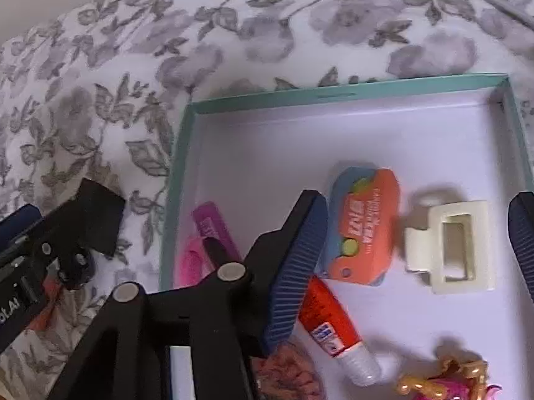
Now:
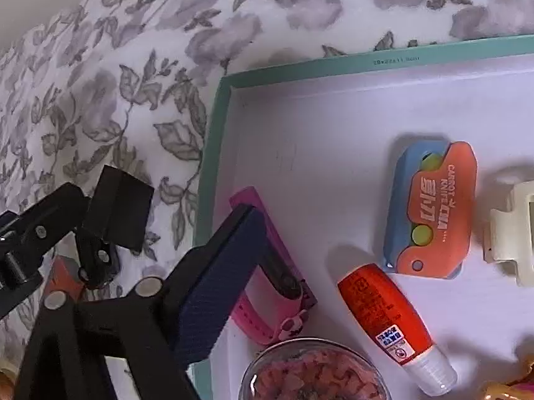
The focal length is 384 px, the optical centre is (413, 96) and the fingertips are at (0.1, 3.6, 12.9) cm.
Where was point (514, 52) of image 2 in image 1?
[441, 90]
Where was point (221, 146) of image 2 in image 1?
[186, 165]
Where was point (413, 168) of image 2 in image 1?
[345, 190]
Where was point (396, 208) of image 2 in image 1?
[331, 224]
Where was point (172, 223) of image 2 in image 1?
[142, 231]
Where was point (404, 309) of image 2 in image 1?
[335, 309]
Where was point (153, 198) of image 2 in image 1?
[125, 208]
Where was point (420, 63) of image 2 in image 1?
[359, 98]
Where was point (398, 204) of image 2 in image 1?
[332, 220]
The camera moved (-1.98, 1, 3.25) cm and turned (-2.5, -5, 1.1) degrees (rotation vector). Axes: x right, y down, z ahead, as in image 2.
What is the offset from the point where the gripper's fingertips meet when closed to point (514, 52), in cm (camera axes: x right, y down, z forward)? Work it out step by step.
Same point in image 1: (441, 90)
Lens distortion: too large to triangulate
Estimated depth ≈ 21.6 cm
Right of the camera ≈ 5.8 cm
Down from the camera ≈ -2.6 cm
From the fingertips = (right, down, depth) − fingertips = (5.8, -2.6, 21.6) − (0.1, 3.6, 12.9) = (5.7, -6.2, 8.7) cm
Between the fingers? no
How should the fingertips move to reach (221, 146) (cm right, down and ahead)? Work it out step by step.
Same point in image 1: (186, 165)
Lens distortion: too large to triangulate
Estimated depth ≈ 21.3 cm
Right of the camera ≈ -11.8 cm
Down from the camera ≈ 3.0 cm
From the fingertips = (right, down, depth) − fingertips = (-11.8, 3.0, 21.3) − (0.1, 3.6, 12.9) = (-11.9, -0.6, 8.4) cm
Between the fingers? no
